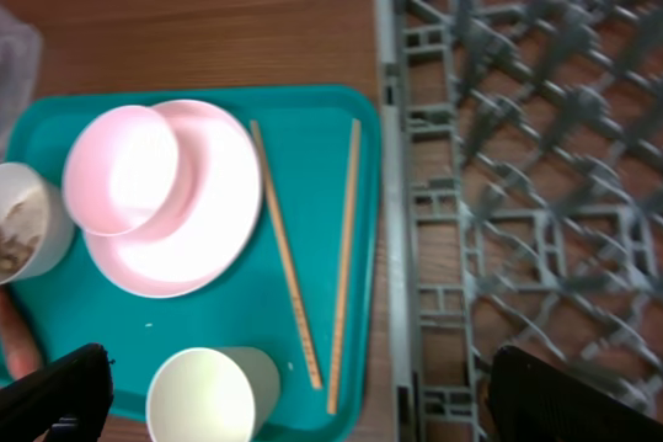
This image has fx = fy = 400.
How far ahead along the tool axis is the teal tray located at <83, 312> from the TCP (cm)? 24.6 cm
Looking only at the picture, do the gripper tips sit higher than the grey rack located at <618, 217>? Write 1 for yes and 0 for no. 0
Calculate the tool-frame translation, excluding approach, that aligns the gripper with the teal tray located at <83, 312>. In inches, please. 8.5 in to the left, then 6.9 in down
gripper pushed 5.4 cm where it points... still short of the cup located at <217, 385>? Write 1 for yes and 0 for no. 1
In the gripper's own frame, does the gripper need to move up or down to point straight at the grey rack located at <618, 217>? Down
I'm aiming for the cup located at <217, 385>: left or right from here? Left
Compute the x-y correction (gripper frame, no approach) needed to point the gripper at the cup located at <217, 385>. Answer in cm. 5.6 cm to the left, then 14.2 cm down
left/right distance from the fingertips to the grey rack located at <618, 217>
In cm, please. 21.8 cm to the right
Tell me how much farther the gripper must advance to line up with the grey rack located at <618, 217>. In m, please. 0.177 m
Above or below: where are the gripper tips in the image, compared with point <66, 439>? Above
